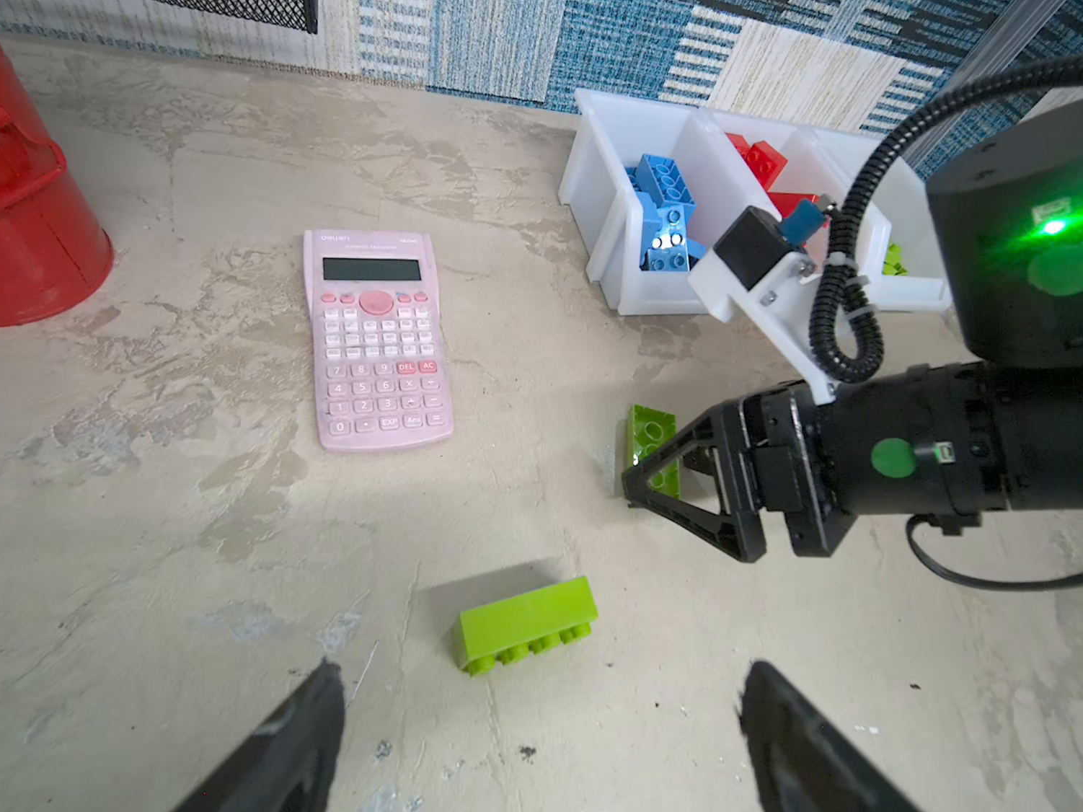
To keep a tool well away from the red lego seen at (x=774, y=160), on which side of the pink calculator should it wait, right or left in the image?

left

When the pink calculator is pulled away from the red lego seen at (x=774, y=160), which side of the pink calculator goes first, left or right?

left

Should I tell someone to clear more table space for the pink calculator than for the green lego seen at (x=538, y=620)?

yes

From one position equally far from both, which of the green lego seen at (x=538, y=620) or the pink calculator would still fit entirely in the frame at a tighter zoom?

the green lego

A rope from the camera is just long enough to reach the pink calculator. Would it reach the red lego seen at (x=774, y=160) too?

no

